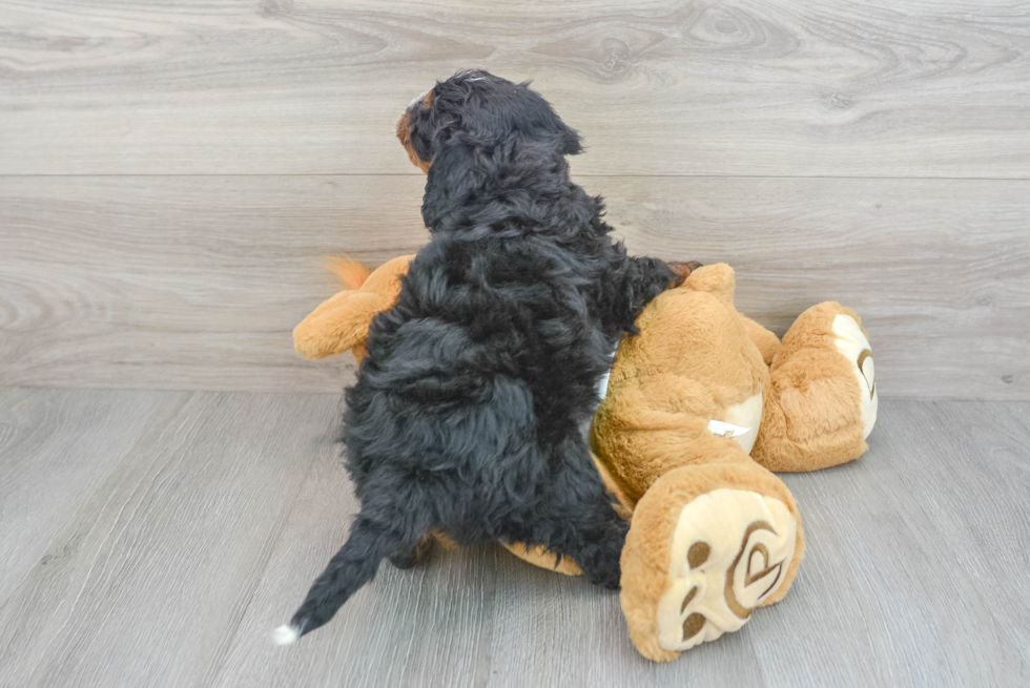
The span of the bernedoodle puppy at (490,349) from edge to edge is 163 mm.
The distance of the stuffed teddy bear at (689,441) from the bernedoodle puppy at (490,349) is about 175 mm.
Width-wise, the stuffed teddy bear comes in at 290 mm.
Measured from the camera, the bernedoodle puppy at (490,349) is 588 mm away.
